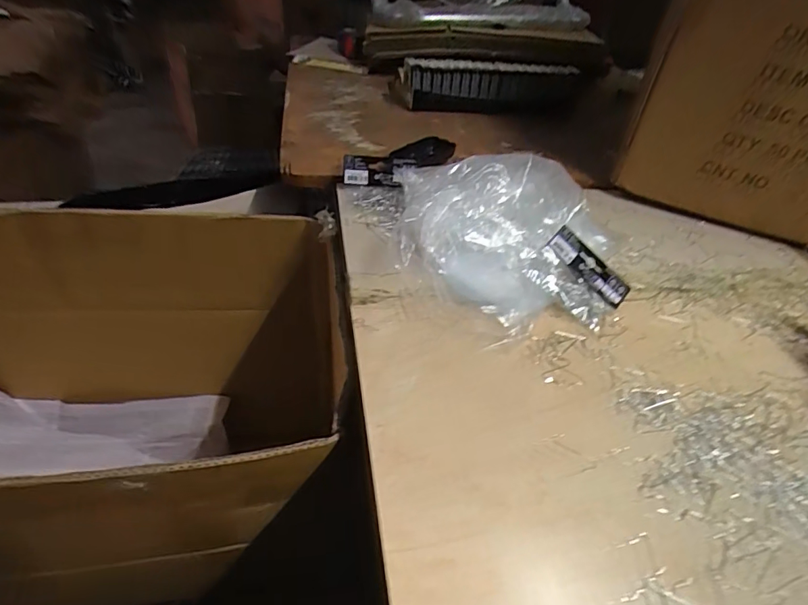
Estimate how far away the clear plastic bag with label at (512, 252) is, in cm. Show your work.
Opposite edges: (400, 240), (611, 242)
Actual size ~ 23.2 cm
Size in the image = sqrt((611 - 400)**2 + (242 - 240)**2) = 211 px
Focal length ~ 490 px
Depth = focal length * actual size / size in the image = 490 * 23.2 / 211 = 53.9 cm
